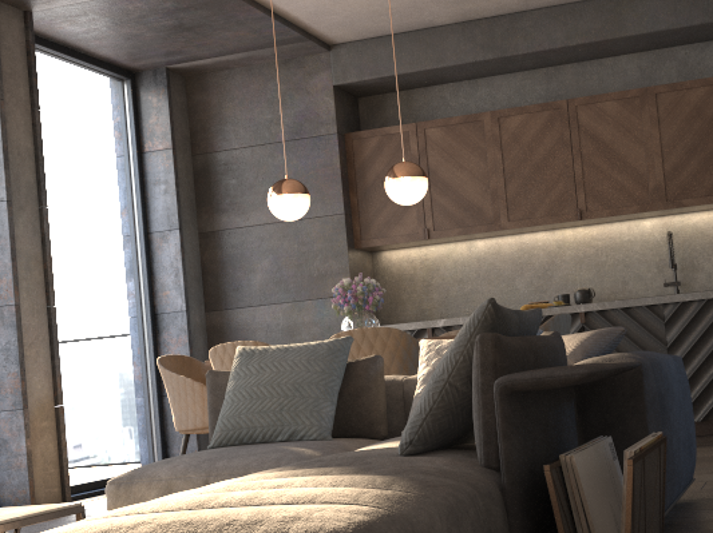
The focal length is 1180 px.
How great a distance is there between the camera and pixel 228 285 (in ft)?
29.6

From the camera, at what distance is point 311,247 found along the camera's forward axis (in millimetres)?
8798

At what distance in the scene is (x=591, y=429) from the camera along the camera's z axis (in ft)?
12.0

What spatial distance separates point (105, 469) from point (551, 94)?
13.5 feet

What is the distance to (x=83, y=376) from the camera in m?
8.03

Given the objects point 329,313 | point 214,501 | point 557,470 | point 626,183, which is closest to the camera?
point 214,501

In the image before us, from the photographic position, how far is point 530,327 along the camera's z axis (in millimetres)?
3459

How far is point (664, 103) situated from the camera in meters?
8.02

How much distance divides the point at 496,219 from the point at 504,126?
0.67 meters

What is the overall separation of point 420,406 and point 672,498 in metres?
1.16

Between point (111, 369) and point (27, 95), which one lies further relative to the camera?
point (111, 369)

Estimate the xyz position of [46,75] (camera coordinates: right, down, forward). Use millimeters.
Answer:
(-2018, -1249, 8081)

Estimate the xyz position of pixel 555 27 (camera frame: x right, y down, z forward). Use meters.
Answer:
(1.39, -1.67, 8.20)

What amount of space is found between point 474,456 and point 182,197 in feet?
20.1

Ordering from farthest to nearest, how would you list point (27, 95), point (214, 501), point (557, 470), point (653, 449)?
point (27, 95) > point (653, 449) > point (557, 470) > point (214, 501)

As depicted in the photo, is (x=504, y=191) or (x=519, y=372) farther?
(x=504, y=191)

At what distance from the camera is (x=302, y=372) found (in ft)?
15.4

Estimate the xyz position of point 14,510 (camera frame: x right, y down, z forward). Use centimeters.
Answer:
(-97, 70, 345)

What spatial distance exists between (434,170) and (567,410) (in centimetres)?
526

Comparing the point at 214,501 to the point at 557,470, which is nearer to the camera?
the point at 214,501

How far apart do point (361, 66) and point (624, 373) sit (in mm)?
5450

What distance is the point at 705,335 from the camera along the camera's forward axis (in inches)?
300

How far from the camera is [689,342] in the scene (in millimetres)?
7656
